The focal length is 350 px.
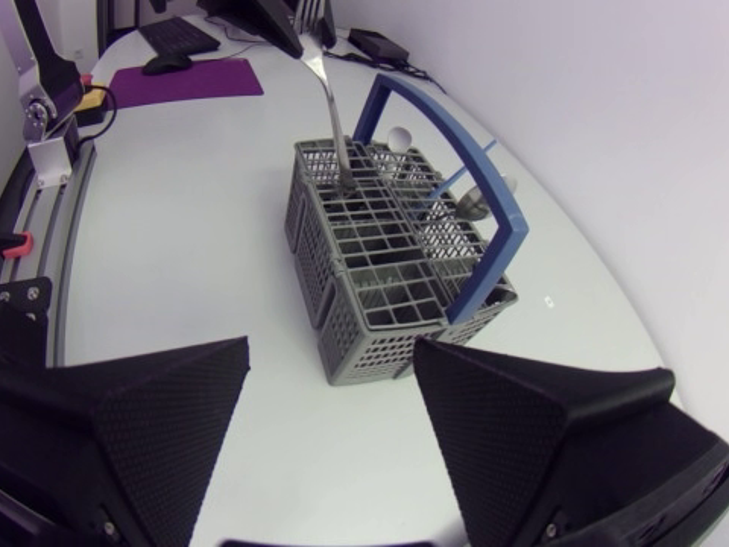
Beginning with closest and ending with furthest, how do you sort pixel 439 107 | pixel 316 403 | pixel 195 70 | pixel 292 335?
pixel 439 107
pixel 316 403
pixel 292 335
pixel 195 70

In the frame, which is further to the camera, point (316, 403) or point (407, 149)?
point (407, 149)

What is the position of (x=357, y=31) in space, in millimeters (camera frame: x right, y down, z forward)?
(-7, -859, 1011)

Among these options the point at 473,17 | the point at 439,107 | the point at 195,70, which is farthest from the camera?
the point at 473,17

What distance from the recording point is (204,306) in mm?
321

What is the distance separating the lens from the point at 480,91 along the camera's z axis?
2.656 feet

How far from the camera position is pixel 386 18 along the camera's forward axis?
3.470 ft

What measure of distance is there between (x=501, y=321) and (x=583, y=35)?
639mm

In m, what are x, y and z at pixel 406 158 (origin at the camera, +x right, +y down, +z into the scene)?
(0.048, -0.127, 0.368)

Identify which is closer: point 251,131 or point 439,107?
point 439,107

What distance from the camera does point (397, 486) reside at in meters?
0.27

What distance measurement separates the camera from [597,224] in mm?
614

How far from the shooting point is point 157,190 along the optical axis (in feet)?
1.28

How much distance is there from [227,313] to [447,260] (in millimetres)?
216

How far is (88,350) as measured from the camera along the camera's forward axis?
0.814 feet

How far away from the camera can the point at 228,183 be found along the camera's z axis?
17.19 inches

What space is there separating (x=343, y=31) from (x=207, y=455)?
59.53 inches

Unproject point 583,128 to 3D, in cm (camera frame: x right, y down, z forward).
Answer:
(47.9, -30.0, 58.5)

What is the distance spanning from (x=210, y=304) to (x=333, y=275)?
0.14 metres

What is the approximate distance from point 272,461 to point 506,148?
2.755ft

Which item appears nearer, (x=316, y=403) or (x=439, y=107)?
(x=439, y=107)

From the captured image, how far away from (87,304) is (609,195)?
875mm

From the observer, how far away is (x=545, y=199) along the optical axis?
0.68 m
